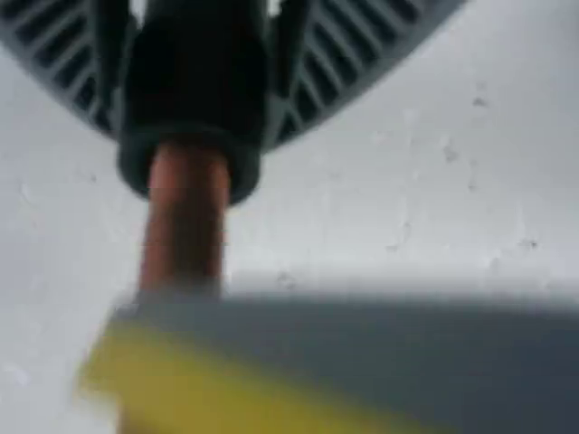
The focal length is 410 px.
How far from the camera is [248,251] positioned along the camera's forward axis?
0.872 ft

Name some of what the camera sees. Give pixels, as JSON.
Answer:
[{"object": "black sleeve", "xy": [195, 89]}]
